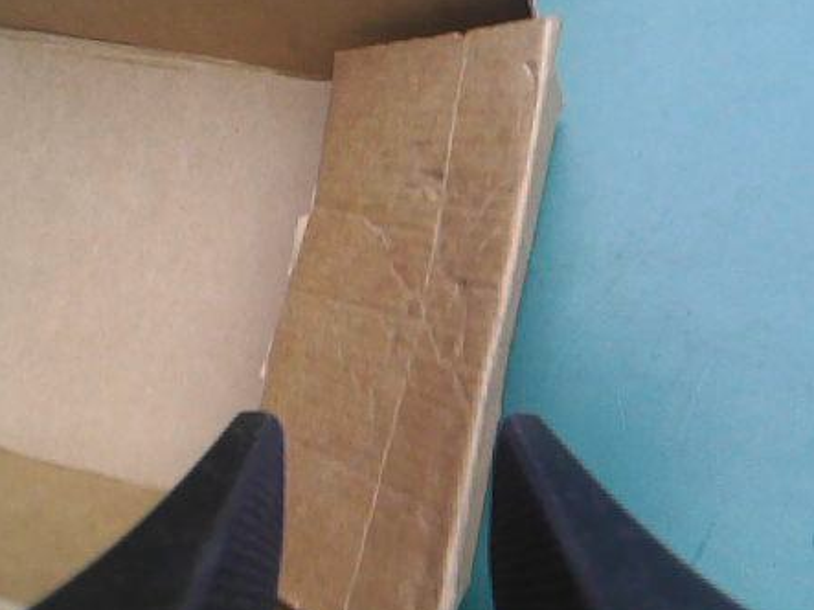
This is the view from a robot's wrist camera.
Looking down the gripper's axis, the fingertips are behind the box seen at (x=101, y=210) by 0.248 meters.
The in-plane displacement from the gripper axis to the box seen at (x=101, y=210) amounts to 0.114 meters left and 0.047 meters down.
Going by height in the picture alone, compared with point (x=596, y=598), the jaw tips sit higher.
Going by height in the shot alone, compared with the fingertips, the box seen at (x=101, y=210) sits higher.
